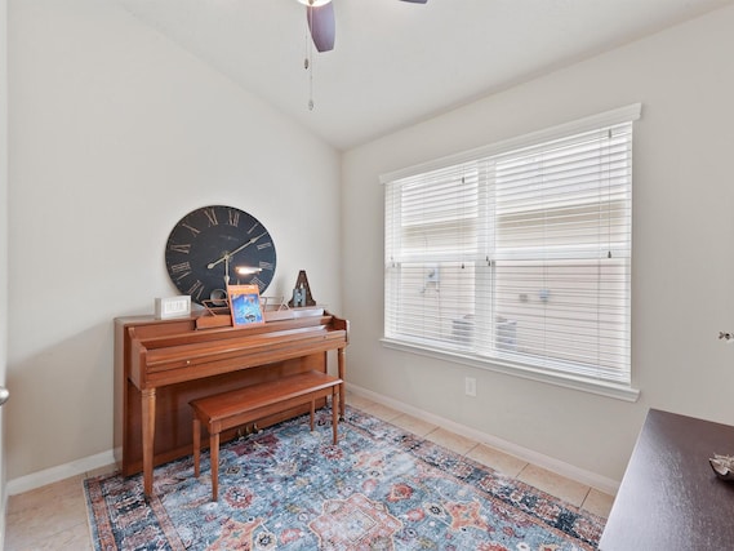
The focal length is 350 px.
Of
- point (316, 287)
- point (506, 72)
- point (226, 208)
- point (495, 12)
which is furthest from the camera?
point (316, 287)

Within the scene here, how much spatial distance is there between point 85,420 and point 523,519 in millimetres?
2614

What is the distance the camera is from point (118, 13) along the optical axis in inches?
90.0

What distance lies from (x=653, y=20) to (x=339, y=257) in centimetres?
280

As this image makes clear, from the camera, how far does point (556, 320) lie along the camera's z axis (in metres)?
2.15

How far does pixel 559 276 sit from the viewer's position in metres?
2.13

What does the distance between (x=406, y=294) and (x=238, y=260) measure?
1.44 metres

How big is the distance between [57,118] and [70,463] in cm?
208

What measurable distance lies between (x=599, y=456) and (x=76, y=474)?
3116 millimetres

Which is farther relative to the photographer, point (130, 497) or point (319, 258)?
point (319, 258)

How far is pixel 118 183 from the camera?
2295mm

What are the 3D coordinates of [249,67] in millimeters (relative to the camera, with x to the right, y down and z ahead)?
(-879, -1559, 2618)

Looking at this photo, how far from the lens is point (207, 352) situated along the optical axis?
206 centimetres

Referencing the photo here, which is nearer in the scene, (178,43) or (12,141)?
(12,141)

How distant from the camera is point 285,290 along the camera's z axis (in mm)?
3172

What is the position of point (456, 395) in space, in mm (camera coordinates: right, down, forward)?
(691, 928, 2666)

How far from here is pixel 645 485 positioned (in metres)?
0.90

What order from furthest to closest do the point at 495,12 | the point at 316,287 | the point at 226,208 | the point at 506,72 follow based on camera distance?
the point at 316,287 → the point at 226,208 → the point at 506,72 → the point at 495,12

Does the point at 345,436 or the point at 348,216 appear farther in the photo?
the point at 348,216

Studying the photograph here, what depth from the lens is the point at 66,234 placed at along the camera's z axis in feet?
6.98

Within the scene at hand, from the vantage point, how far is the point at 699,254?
1.68m

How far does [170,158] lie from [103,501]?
2143 millimetres

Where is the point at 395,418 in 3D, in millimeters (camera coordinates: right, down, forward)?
(243, 1211, 2926)
